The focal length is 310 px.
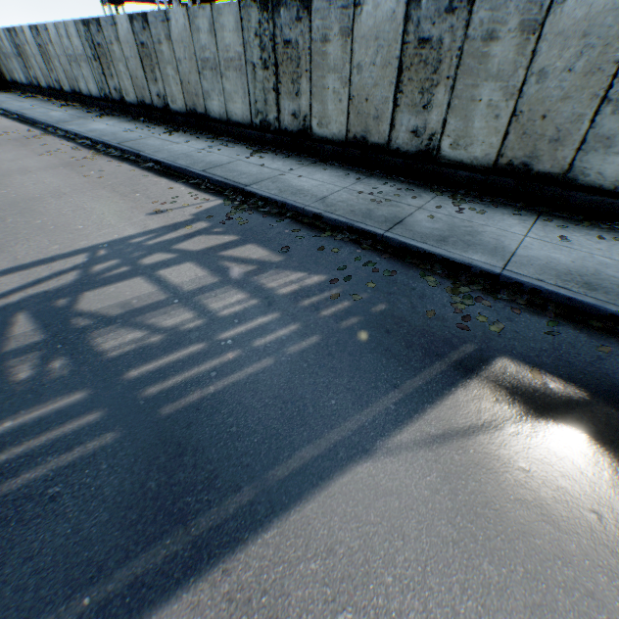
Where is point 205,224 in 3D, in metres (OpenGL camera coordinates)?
(-2.08, 1.69, -6.24)

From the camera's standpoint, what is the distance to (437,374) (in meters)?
3.39

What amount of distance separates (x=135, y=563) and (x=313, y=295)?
3.28 metres

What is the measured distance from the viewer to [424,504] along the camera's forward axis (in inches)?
95.8

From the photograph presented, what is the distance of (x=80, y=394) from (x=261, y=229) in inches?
157

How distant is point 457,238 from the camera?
5.34 metres

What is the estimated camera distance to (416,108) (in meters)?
6.84

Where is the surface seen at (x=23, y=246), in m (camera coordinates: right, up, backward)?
(-5.13, 1.13, -5.58)

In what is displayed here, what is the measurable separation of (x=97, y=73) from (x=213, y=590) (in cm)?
2028

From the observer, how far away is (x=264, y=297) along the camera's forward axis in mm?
4435

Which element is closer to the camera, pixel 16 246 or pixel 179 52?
pixel 16 246

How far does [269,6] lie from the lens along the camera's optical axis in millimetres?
7797

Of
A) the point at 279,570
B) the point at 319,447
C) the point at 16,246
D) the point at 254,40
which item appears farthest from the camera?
the point at 254,40

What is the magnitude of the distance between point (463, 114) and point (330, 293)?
5031mm

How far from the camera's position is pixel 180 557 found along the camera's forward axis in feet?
7.17

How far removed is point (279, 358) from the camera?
356cm

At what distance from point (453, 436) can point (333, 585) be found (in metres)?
1.55

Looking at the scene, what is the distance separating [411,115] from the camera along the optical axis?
22.9 feet

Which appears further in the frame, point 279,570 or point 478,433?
point 478,433

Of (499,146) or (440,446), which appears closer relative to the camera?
(440,446)

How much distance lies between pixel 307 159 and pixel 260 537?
910 centimetres

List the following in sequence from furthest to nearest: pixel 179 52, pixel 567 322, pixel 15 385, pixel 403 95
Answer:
pixel 179 52, pixel 403 95, pixel 567 322, pixel 15 385

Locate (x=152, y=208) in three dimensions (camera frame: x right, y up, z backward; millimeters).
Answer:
(-3466, 2237, -6886)
